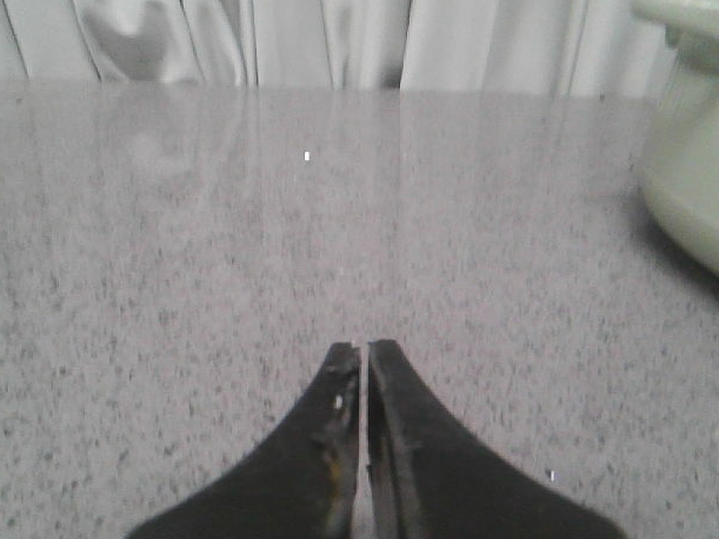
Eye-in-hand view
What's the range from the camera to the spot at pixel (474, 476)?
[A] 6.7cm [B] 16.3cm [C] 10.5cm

A

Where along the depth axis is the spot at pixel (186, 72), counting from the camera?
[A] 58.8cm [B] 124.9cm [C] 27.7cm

A

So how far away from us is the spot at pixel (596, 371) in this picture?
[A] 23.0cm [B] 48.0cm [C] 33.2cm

A

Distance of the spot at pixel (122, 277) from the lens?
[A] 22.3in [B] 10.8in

B

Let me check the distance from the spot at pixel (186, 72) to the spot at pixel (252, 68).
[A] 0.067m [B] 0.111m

A

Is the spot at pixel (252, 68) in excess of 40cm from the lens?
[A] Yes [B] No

A

